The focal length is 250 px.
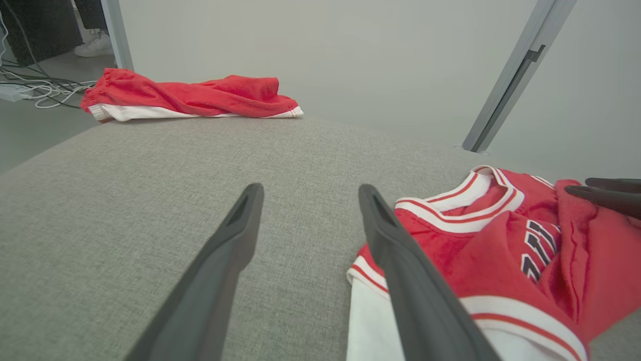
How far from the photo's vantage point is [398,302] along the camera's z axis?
2.67 inches

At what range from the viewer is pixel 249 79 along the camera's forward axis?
1.183ft

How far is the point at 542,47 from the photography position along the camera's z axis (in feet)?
1.661

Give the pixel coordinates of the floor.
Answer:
(25, 132)

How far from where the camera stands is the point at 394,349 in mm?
139

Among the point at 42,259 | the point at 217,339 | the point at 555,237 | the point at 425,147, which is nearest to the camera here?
the point at 217,339

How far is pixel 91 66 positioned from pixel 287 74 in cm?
135.7

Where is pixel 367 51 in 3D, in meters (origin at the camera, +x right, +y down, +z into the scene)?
(0.112, -0.306, 0.588)

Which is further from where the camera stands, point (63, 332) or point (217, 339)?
point (63, 332)

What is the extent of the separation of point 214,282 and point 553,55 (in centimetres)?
74.7

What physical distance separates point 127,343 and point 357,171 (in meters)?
0.228

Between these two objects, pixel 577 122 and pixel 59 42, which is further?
pixel 59 42

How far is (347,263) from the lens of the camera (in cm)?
18.4

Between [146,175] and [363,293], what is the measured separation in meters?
0.217

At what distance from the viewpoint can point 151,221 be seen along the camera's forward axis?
0.193 metres

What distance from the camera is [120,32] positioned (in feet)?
2.337

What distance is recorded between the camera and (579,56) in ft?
1.627

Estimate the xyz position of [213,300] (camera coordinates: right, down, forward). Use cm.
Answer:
(-2.6, 2.9, 6.2)
